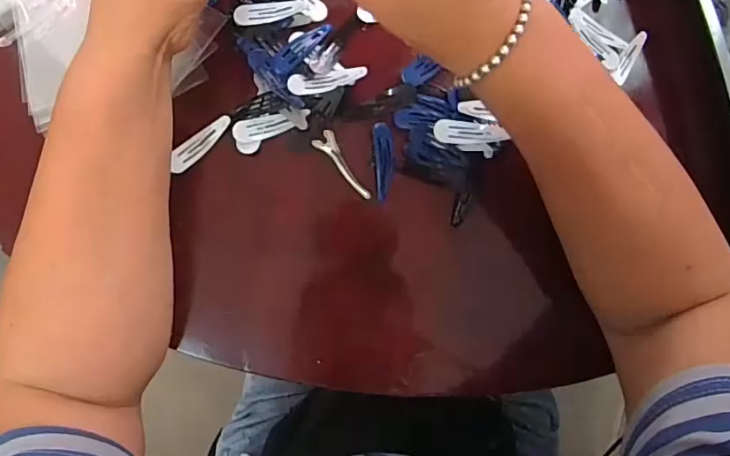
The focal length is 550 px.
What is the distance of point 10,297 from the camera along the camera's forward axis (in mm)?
235

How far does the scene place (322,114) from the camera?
316 mm

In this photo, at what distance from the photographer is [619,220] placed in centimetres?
24.7

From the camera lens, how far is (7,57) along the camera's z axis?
0.30m

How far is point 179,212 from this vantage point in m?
0.32

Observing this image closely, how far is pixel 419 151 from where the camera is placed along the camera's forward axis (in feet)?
1.06

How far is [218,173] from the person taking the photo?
313 millimetres

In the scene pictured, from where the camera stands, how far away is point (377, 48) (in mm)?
320

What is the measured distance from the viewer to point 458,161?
0.32m
